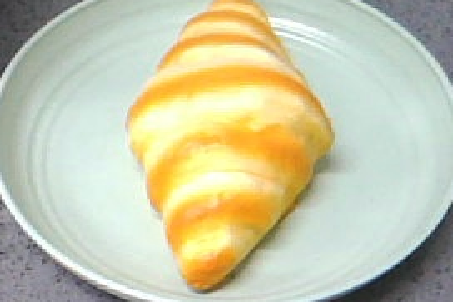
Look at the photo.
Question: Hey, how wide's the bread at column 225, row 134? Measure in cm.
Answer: 7.8 cm

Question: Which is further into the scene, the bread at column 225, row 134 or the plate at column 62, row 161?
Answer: The plate

